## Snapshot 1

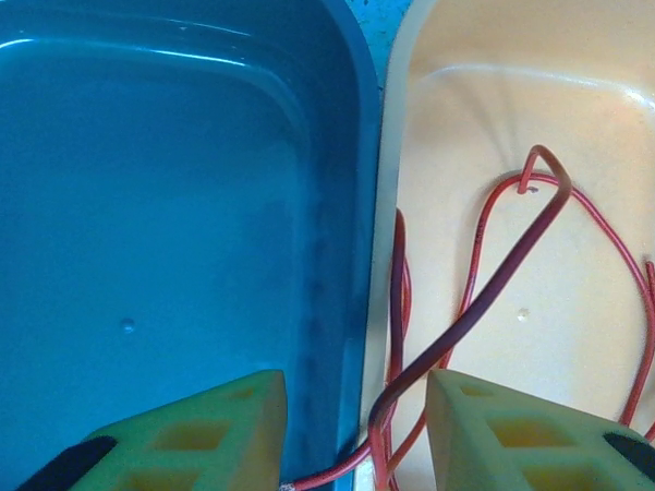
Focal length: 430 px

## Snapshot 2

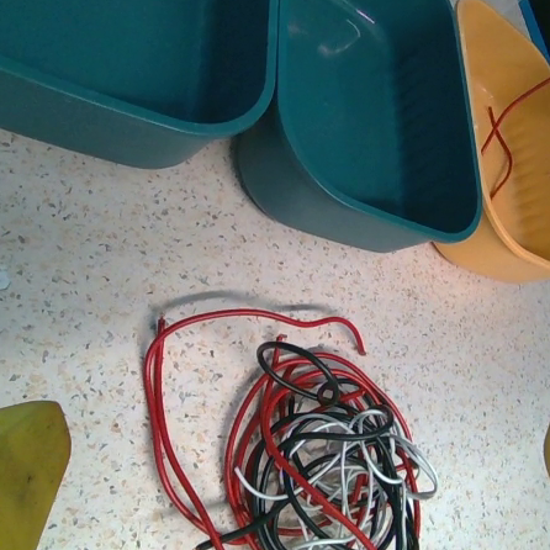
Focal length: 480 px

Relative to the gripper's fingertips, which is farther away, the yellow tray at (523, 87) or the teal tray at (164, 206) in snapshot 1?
The yellow tray
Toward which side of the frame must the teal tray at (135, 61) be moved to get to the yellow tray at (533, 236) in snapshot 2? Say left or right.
Right
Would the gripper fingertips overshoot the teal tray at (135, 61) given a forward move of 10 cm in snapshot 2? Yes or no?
No
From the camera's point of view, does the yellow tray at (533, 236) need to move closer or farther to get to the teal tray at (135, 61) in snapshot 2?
Closer
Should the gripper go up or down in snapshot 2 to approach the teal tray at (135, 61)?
Up
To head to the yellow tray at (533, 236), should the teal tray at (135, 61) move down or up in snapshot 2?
Down
